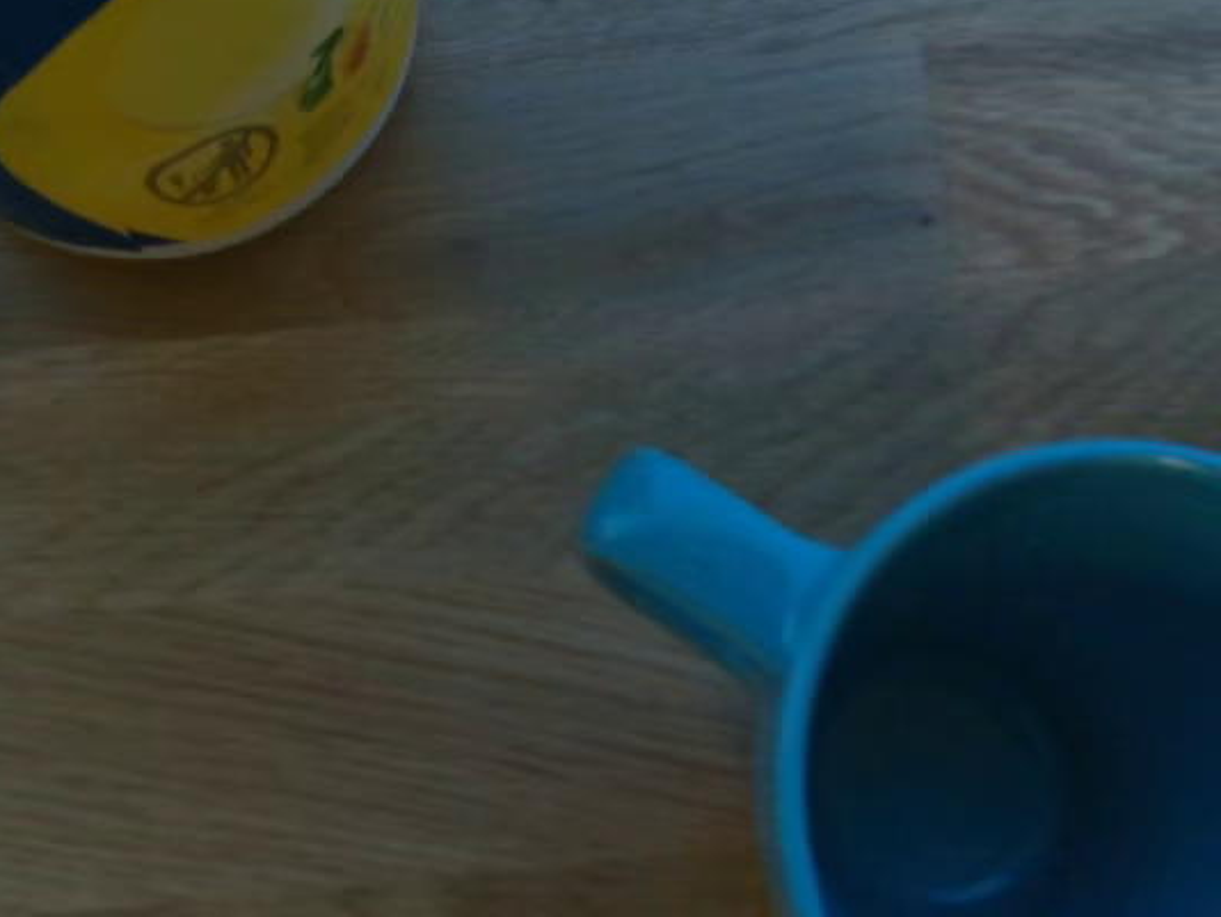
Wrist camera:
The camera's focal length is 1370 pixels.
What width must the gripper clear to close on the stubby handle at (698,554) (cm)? 1.9
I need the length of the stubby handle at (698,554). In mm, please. 29
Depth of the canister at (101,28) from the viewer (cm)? 19.0
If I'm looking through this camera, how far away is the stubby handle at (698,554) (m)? 0.167
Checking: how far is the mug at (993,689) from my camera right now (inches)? 9.4
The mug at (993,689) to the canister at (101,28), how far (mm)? 180
